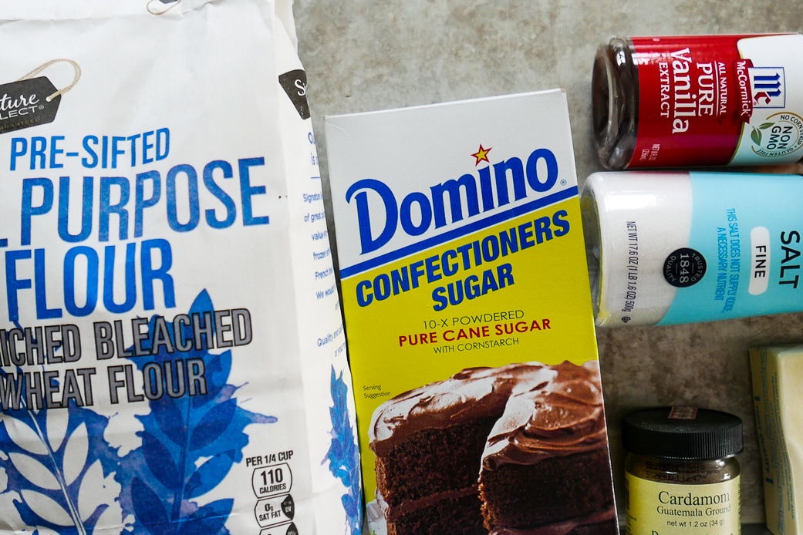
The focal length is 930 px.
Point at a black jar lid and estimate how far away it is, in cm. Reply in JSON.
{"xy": [682, 433], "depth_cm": 34.5}
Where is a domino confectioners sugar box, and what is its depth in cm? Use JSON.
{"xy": [469, 334], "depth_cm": 35.5}
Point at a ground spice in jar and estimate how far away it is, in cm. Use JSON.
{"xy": [682, 484], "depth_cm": 34.7}
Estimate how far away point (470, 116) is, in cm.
35.7
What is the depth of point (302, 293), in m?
0.321
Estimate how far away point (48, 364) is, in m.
0.311
